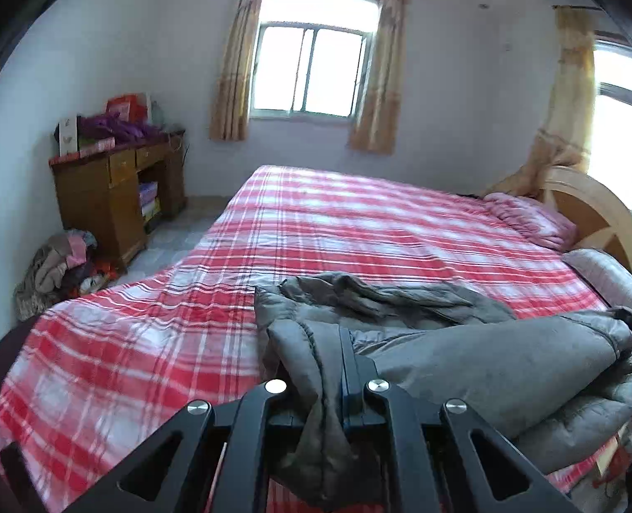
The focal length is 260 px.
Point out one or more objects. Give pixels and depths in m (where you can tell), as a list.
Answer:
- grey quilted puffer jacket [486, 357]
- window [312, 80]
- red plaid cover [341, 233]: 0.713 m
- wooden headboard [598, 213]
- wooden desk [117, 192]: 1.115 m

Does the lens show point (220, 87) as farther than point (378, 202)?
Yes

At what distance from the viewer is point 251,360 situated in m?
0.317

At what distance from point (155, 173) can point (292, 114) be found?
1245 mm

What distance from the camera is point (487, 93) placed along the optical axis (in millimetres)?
1691

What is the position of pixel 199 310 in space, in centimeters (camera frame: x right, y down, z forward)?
(-19.2, 8.7, 38.5)

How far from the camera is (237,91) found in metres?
1.715

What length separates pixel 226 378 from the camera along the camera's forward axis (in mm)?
286

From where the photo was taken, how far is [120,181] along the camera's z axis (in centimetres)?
112.4

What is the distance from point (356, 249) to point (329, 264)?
114mm

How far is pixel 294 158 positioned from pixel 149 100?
1.434 m

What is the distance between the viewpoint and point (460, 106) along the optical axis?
6.035ft

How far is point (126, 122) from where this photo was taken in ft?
3.747

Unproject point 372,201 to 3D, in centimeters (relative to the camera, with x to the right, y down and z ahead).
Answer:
(23.3, -23.3, 104.0)

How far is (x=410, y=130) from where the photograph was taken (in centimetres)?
199.4

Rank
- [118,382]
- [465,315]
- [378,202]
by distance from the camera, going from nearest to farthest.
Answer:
[118,382] → [465,315] → [378,202]

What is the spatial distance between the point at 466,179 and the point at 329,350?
272.0 centimetres

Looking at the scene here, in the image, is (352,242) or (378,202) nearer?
(352,242)
